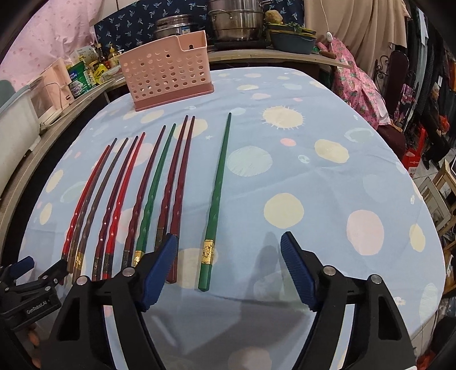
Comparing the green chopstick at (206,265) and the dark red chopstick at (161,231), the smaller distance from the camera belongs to the green chopstick.
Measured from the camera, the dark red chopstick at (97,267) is 0.12 m away.
